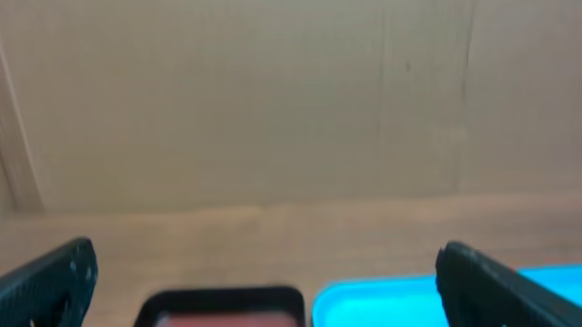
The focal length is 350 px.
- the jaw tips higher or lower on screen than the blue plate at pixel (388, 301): higher
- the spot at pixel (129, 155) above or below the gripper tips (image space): above
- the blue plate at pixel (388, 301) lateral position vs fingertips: 14.7 cm to the right
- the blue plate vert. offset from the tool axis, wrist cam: 30.1 cm down
